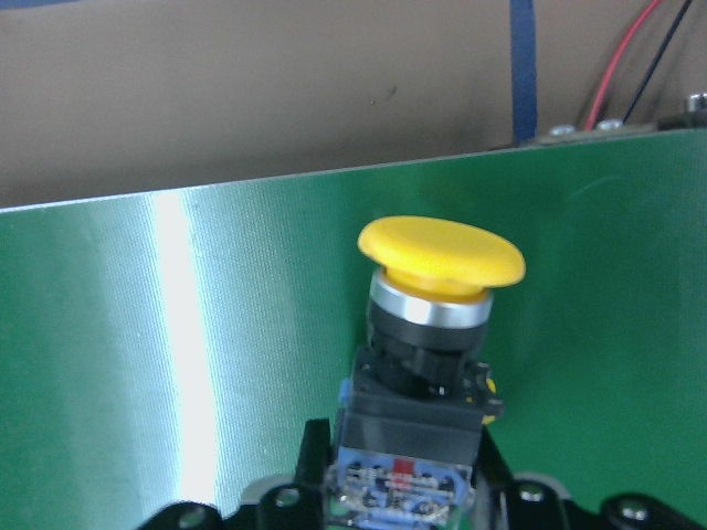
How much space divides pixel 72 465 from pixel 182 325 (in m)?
0.07

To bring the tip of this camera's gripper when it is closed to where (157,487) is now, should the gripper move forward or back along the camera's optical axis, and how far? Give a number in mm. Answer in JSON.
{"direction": "forward", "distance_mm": 24}

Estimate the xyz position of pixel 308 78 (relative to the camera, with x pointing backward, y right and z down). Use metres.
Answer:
(-0.224, -0.021, -0.081)

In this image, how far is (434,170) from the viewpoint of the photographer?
0.518ft

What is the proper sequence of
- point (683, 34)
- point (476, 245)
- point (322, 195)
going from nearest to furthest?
point (476, 245) < point (322, 195) < point (683, 34)

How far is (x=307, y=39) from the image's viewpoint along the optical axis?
0.727 feet

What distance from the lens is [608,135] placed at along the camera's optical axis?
0.15 meters

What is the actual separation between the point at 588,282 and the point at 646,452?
62 millimetres

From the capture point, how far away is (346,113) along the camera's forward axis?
0.23 metres

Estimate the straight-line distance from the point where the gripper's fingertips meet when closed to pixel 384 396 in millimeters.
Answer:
36

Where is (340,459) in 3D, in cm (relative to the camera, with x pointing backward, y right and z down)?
(-13.6, -0.4, 5.2)

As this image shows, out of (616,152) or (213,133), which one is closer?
(616,152)

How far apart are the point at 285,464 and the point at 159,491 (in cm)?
4.8

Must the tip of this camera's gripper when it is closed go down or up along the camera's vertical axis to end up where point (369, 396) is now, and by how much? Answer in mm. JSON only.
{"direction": "up", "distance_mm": 24}

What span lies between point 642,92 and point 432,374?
163mm

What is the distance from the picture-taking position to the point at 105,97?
0.23 metres

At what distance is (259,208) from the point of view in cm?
16.3

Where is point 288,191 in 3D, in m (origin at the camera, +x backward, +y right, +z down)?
(-0.161, -0.021, -0.023)

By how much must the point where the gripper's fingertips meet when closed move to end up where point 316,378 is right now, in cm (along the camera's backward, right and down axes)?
(-1.3, -2.5, -1.9)

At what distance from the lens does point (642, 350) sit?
0.16 meters

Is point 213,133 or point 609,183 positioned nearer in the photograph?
point 609,183

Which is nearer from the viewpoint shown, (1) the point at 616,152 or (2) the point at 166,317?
(1) the point at 616,152

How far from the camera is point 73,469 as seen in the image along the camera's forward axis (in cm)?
18.6

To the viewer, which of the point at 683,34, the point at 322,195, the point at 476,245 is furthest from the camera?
the point at 683,34

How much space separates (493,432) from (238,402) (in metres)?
0.09

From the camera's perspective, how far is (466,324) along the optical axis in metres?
0.13

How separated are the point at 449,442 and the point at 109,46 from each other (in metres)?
0.22
